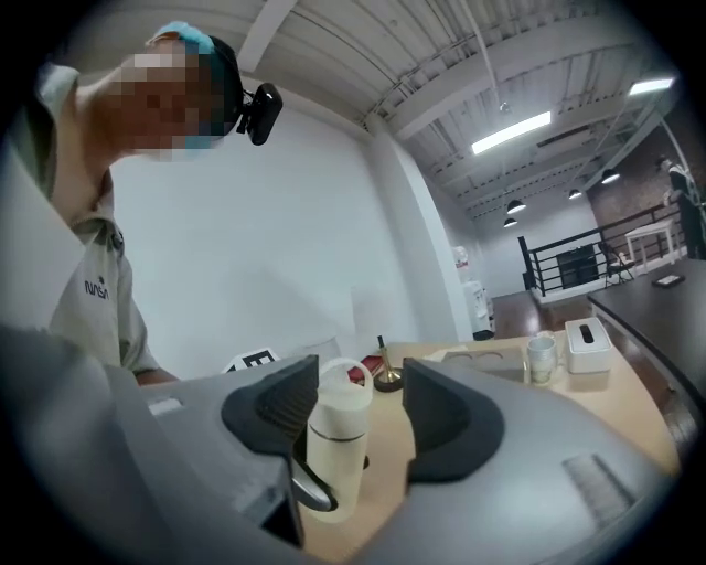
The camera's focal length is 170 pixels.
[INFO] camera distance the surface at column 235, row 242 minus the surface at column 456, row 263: -113.1 cm.
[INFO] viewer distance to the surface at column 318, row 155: 96.3 cm.
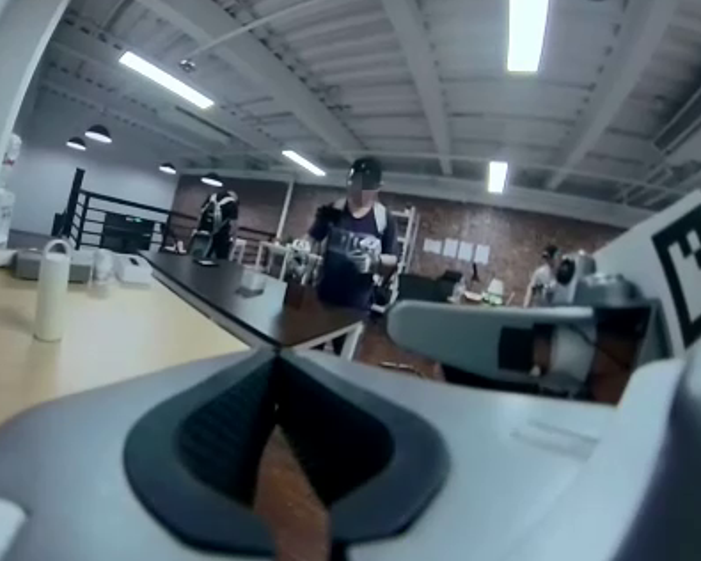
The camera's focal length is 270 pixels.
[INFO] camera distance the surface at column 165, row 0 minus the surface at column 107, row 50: -61.7 cm.
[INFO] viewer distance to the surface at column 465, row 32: 157.9 cm.
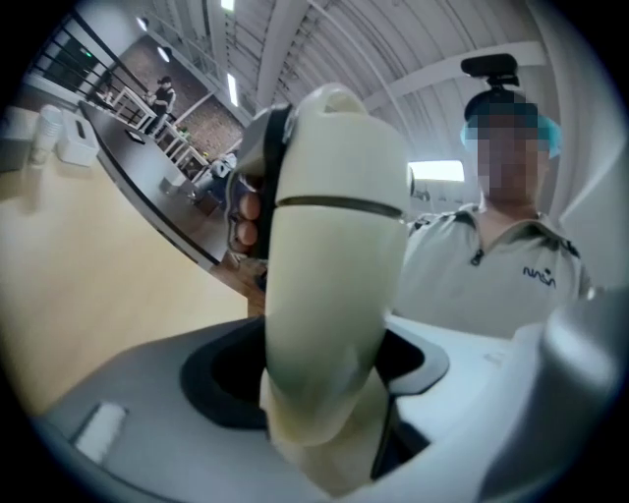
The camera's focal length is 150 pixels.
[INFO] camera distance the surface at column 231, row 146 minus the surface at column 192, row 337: 337.5 cm.
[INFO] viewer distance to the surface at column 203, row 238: 56.1 cm.
